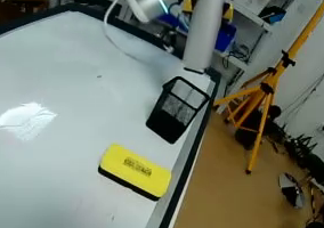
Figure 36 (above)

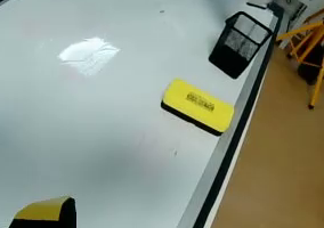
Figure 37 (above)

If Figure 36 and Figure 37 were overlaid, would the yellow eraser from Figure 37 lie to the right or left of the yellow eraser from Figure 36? right
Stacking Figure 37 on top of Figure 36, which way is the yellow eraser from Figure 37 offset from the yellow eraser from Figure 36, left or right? right
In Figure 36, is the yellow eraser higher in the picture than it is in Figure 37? no
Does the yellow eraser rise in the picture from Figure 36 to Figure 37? yes
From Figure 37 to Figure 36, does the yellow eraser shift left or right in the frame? left
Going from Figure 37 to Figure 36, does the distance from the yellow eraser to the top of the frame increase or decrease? increase
